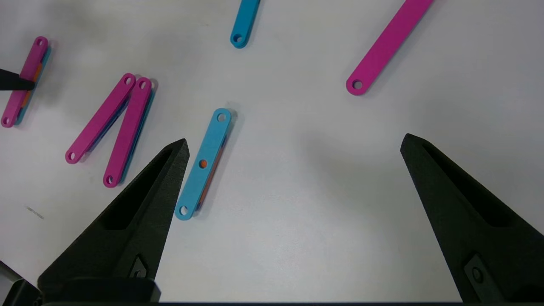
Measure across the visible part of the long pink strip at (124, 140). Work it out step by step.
True size ≈ 12.8 cm
Edges: (109, 187), (146, 78)
Apparent size = sqrt((146 - 109)^2 + (187 - 78)^2) = 115 px
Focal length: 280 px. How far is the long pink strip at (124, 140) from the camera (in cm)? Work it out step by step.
Depth = focal length * true size / apparent size = 280 * 12.8 / 115 = 31.2 cm
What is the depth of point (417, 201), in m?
0.233
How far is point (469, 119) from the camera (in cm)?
23.2
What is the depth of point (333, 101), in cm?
26.4
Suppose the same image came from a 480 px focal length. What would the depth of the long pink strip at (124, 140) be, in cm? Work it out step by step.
Depth = focal length * true size / apparent size = 480 * 12.8 / 115 = 53.4 cm
